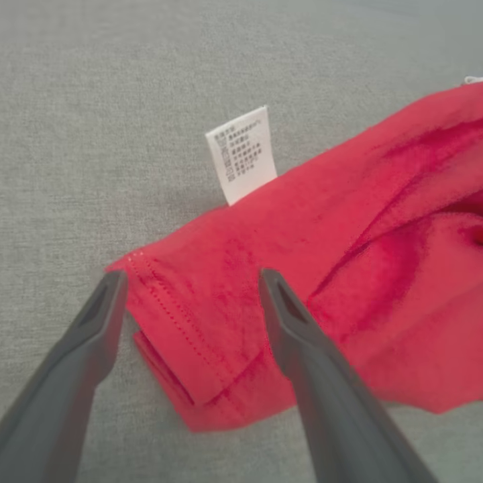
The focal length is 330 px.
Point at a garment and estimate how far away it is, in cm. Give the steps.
Pixel: (373, 229)
Opposite edges: (337, 146), (472, 401)
Span in the image = sqrt((472 - 337)^2 + (401 - 146)^2) = 289 px
Physical span ≈ 12.3 cm
Depth = focal length * physical span / span in the image = 330 * 12.3 / 289 = 14.0 cm
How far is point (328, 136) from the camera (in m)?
0.214
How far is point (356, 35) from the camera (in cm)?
30.3
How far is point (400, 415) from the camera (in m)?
0.150
